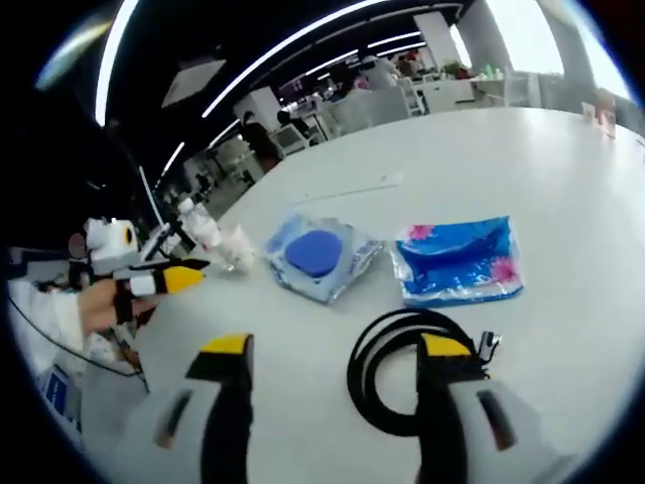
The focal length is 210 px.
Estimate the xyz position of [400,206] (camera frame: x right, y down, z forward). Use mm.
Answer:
(109, -61, 322)

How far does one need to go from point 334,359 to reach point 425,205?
0.816ft

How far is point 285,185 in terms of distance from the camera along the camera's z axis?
0.700 m

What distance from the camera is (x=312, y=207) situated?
1.512ft

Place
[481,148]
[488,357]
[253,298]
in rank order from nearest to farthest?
[488,357] → [253,298] → [481,148]

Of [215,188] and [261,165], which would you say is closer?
[261,165]

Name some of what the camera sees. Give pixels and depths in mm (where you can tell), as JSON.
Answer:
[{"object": "coiled black cable", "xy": [403, 375]}, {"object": "blue-and-pink printed packet", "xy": [459, 259], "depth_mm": 186}]

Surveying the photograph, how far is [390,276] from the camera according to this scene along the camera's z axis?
0.765ft

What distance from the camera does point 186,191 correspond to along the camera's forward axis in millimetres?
4611

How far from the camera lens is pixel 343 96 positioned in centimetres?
219.0

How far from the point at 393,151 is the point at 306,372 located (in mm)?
539

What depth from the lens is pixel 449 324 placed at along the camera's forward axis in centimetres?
15.0

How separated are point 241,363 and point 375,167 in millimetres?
488

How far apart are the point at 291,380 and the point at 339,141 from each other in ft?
3.053

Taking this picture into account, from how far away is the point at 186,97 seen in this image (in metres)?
2.258

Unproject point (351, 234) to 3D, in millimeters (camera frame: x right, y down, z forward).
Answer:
(27, -14, 297)

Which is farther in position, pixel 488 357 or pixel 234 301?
pixel 234 301

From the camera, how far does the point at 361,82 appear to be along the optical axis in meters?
2.418
